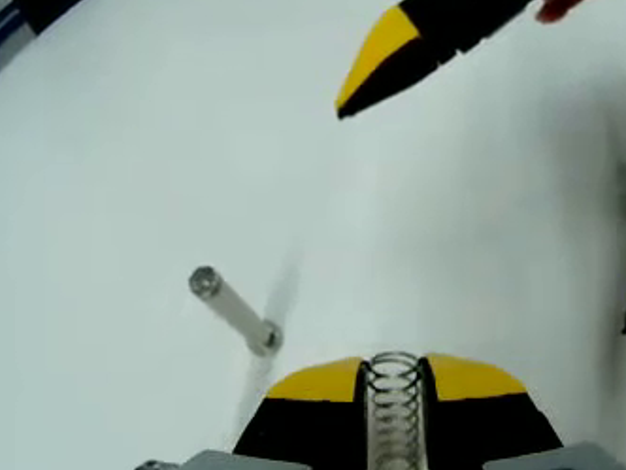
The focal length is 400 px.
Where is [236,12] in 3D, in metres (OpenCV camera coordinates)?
(-0.101, -0.257, 0.416)

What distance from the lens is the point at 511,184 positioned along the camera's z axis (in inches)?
7.40

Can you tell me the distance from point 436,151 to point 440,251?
0.217 feet

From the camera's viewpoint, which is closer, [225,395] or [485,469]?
[485,469]

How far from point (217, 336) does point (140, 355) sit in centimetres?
4.7

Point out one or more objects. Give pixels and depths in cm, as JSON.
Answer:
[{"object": "small steel spring", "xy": [391, 416], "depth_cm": 11.7}]

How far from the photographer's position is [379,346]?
163mm

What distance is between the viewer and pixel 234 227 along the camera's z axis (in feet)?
0.73

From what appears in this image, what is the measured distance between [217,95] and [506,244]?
0.25m

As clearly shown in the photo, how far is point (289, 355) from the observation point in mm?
172

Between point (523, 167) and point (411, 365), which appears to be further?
point (523, 167)

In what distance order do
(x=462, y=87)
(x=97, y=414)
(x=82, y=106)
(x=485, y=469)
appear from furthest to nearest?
(x=82, y=106)
(x=462, y=87)
(x=97, y=414)
(x=485, y=469)

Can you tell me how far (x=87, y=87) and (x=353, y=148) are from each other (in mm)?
373

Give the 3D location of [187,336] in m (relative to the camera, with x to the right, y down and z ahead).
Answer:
(-0.063, 0.052, 0.190)

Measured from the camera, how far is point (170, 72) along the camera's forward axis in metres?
0.36

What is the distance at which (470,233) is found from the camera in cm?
18.0

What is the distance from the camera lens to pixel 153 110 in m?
0.33

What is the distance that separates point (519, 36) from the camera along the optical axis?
259 mm
